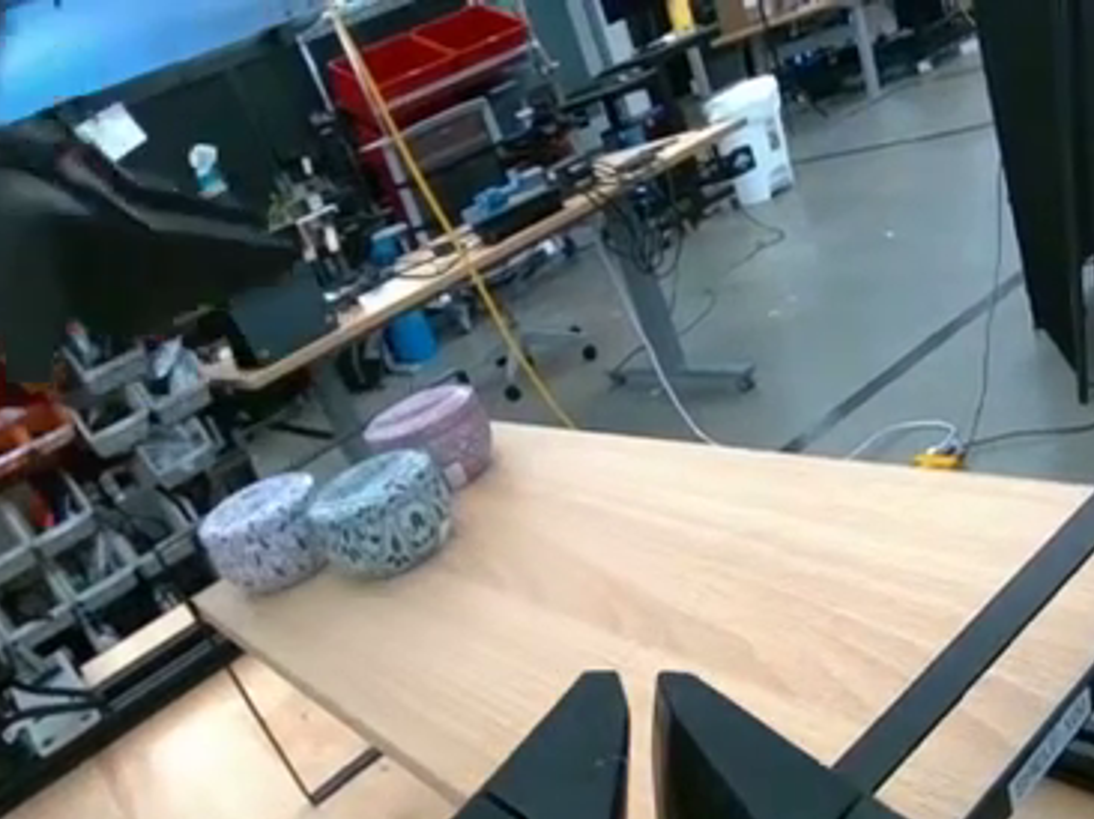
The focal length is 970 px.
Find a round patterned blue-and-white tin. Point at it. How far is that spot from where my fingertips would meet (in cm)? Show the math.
Where the fingertips would meet: pixel (631, 707), depth ≈ 10.9 cm
Round patterned blue-and-white tin: pixel (384, 506), depth ≈ 41.6 cm
Ahead = object depth − fingertip depth = 41.6 − 10.9 = 30.7 cm
Right of the fingertips ≈ -7.7 cm
Down from the fingertips ≈ -3.4 cm
Straight-line distance = √(ahead² + right² + down²) = √(30.7² + (-7.7)² + (-3.4)²) = 31.8 cm
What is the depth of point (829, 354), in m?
3.112
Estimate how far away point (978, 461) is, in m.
2.240
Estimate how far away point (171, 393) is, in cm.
225.8
